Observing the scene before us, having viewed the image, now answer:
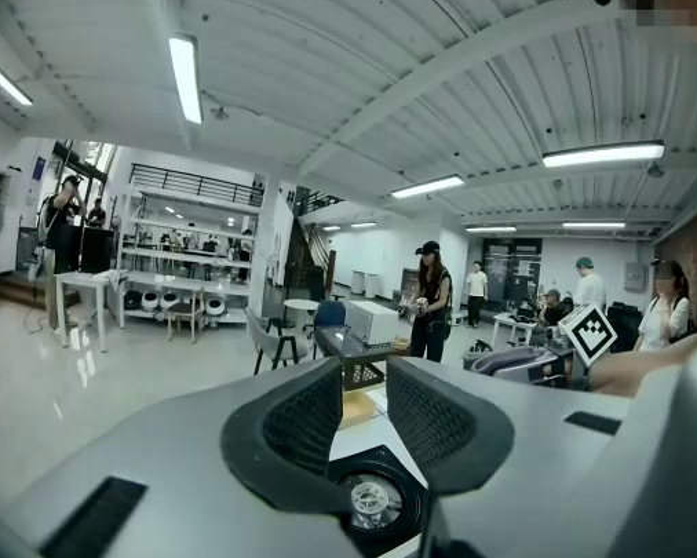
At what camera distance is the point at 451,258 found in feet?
16.137

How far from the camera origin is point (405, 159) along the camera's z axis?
111.58 inches

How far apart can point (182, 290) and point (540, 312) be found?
219.83 inches

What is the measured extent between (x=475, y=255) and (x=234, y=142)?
6342 millimetres

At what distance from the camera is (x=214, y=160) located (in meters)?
2.906

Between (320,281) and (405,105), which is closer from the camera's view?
(405,105)

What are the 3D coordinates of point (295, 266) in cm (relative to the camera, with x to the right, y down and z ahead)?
(-92.4, -20.9, 358.2)

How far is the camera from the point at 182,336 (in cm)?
242.2

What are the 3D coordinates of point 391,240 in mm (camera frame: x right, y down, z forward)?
(1213, -1076, 5668)

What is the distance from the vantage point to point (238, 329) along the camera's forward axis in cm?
310.5

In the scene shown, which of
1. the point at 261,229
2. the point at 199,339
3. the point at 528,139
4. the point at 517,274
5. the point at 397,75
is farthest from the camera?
the point at 517,274

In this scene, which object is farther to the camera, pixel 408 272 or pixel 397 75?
pixel 408 272

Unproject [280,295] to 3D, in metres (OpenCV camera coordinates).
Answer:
(-1.747, 0.438, 5.266)

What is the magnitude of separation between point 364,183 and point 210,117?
119.33 inches

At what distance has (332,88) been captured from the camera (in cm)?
160.4

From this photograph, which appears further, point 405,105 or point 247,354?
point 247,354

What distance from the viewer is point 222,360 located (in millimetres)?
2208

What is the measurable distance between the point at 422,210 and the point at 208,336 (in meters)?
5.226

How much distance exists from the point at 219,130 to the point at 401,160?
2856 mm

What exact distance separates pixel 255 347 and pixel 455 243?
16.338ft

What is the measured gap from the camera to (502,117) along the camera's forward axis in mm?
1474

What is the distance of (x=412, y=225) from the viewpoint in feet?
17.163

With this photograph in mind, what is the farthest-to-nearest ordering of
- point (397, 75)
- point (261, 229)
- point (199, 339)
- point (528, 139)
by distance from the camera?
point (261, 229), point (199, 339), point (528, 139), point (397, 75)
